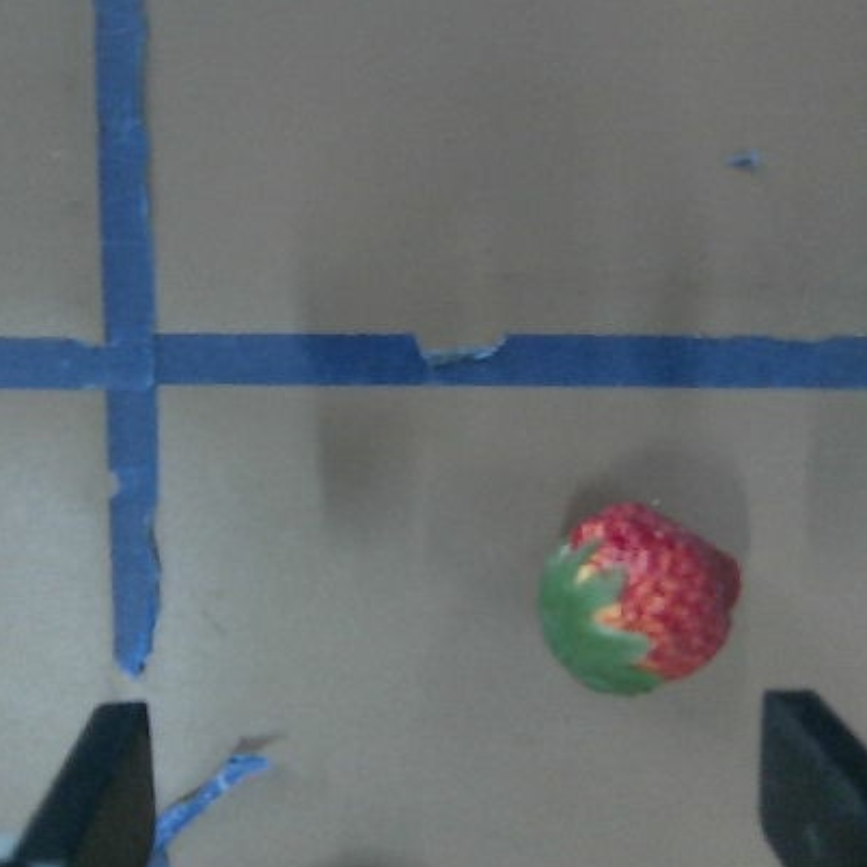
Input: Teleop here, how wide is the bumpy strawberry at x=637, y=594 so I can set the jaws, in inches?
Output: 1
